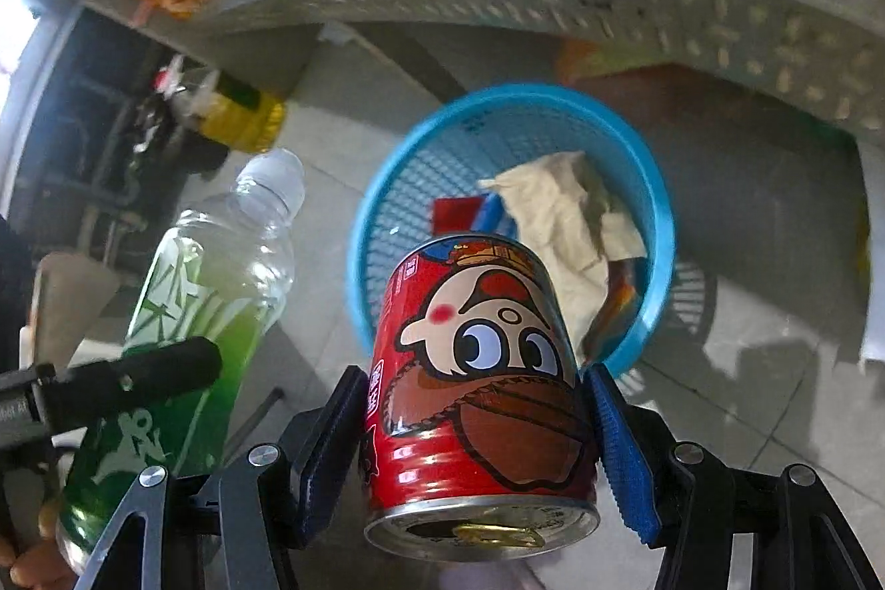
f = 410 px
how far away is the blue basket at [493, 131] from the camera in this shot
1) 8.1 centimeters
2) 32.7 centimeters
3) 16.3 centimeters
2)
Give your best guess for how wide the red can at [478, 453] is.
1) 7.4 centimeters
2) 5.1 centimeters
2)
